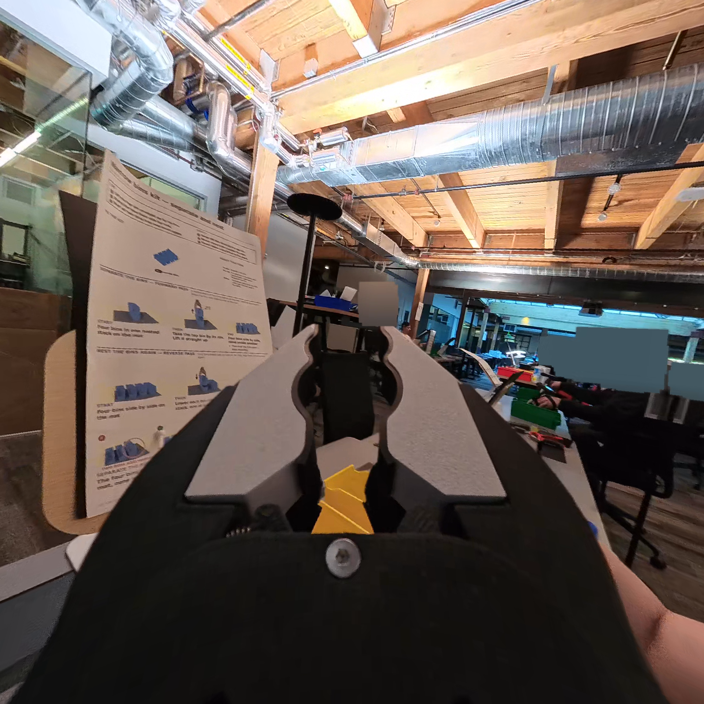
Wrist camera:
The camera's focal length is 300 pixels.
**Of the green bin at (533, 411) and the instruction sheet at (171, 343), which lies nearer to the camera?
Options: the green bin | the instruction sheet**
the instruction sheet

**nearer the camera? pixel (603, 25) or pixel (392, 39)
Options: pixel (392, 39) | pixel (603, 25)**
pixel (603, 25)

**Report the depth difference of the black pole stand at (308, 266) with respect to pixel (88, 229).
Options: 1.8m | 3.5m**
1.8m

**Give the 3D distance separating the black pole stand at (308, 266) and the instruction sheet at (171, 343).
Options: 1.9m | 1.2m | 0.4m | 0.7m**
1.9m

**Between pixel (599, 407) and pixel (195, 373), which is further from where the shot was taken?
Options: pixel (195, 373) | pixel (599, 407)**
pixel (599, 407)

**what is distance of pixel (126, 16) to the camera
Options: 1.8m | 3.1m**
1.8m

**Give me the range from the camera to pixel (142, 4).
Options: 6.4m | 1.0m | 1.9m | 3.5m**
1.9m

